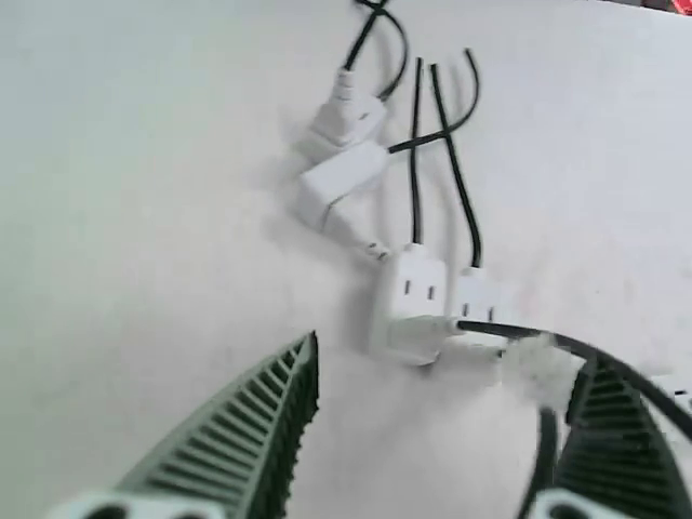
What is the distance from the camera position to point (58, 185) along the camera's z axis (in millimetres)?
260

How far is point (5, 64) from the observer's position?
0.297 metres

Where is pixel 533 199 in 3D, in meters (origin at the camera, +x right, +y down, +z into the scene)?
(0.110, -0.036, 0.289)

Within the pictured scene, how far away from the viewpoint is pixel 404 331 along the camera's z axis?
0.216 meters

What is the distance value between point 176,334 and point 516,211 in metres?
0.196

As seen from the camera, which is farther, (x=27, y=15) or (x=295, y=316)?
(x=27, y=15)

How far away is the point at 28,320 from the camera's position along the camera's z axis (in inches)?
8.81

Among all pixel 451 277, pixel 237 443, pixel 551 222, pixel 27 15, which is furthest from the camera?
pixel 27 15

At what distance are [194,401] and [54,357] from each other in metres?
0.066

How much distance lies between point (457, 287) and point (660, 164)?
0.180 meters

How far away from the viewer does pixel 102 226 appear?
0.251 meters

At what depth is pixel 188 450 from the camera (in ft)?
0.282

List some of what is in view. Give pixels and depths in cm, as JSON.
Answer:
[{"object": "paired outlet sockets", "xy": [416, 293], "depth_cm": 22.4}]

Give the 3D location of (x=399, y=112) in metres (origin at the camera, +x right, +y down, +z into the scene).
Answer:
(0.034, -0.094, 0.311)

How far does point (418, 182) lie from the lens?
0.286 metres

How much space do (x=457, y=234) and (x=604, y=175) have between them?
0.110 meters

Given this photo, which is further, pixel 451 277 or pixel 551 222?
pixel 551 222

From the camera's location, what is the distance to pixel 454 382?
230 millimetres
